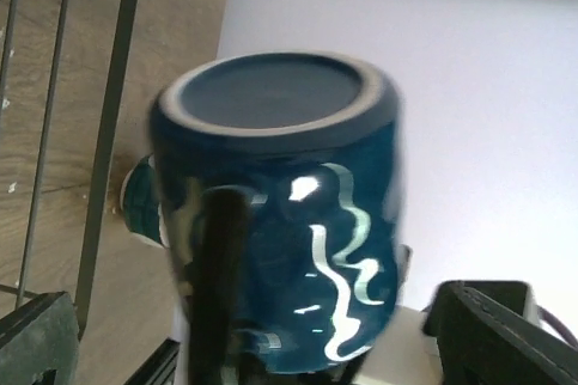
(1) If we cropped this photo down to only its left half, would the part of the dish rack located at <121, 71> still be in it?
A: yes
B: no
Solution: A
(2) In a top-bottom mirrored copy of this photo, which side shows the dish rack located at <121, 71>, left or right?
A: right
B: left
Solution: B
